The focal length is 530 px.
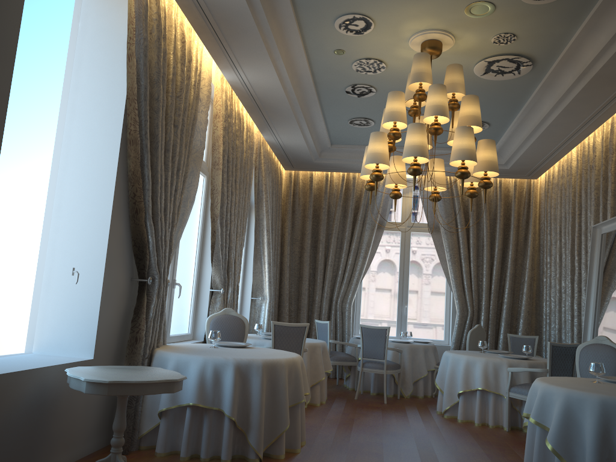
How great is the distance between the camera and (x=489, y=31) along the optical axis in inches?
222

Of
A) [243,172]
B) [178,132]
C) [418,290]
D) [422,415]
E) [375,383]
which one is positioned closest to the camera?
[178,132]

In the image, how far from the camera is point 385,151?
5404 mm

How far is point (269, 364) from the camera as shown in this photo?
4635mm

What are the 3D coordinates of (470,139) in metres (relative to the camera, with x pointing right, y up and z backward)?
(1.55, 0.87, -5.08)

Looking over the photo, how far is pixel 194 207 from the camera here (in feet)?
24.2

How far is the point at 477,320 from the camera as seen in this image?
1001 cm

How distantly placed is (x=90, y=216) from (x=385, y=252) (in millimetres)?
13575

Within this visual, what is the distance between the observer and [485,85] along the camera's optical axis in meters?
6.95

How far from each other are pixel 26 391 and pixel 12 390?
0.14 m

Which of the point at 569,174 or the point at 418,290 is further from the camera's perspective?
the point at 418,290

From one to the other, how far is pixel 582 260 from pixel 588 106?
95.7 inches

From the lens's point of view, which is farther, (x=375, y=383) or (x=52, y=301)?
(x=375, y=383)

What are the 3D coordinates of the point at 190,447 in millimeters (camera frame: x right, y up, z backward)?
(-964, -1778, -4375)

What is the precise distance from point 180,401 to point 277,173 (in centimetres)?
643

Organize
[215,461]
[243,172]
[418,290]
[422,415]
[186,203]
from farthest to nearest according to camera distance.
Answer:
[418,290] → [243,172] → [422,415] → [186,203] → [215,461]

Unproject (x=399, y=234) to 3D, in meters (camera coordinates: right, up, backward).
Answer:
(2.96, -0.11, -17.34)

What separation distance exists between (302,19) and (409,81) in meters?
1.32

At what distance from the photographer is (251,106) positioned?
758 centimetres

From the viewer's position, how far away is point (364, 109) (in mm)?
8054

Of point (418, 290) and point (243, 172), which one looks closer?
point (243, 172)

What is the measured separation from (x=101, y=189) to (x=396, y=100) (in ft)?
9.83

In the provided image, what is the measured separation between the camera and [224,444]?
435cm
